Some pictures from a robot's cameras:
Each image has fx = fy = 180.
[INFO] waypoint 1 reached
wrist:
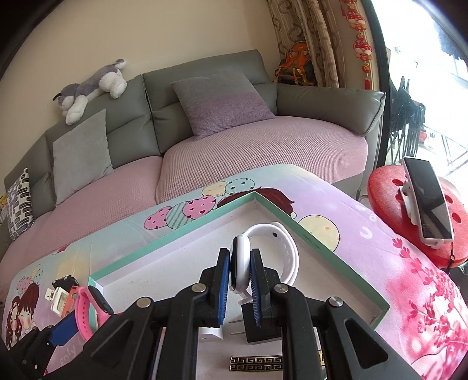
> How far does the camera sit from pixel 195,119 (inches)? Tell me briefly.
Roughly 27.8 inches from the viewpoint.
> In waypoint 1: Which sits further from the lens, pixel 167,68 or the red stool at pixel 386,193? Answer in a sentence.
Pixel 167,68 is farther.
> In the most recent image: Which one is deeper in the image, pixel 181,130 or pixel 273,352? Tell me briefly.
Looks like pixel 181,130.
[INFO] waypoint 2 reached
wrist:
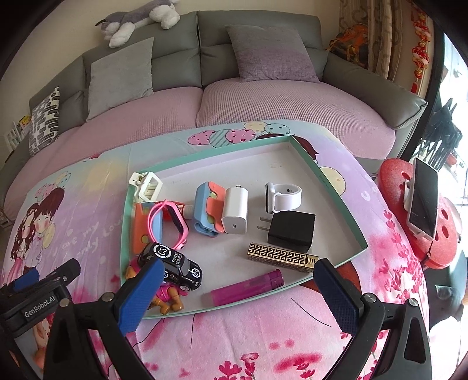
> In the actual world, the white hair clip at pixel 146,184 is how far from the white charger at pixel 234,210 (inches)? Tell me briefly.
Looks like 5.7 inches.
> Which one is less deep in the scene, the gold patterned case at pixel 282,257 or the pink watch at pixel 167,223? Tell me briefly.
The gold patterned case.
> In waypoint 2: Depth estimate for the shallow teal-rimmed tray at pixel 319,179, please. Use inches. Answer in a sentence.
It's roughly 9.8 inches from the lens.
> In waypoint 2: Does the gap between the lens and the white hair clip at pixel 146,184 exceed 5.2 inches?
Yes.
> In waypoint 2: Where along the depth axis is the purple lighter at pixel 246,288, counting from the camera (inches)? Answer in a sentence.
It's 7.0 inches away.
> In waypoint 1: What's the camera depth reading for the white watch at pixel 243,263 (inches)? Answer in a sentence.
That's 4.1 inches.
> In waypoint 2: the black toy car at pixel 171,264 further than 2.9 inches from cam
Yes.
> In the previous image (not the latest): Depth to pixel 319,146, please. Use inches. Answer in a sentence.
It's about 19.9 inches away.
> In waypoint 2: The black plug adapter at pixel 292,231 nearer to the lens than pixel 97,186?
Yes.
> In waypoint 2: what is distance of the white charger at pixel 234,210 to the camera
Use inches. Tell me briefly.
Around 7.7 inches.
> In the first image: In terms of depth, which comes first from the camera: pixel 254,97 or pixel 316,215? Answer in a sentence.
The closer one is pixel 316,215.
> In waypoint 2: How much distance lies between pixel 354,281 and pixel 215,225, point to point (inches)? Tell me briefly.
Looks like 7.2 inches.
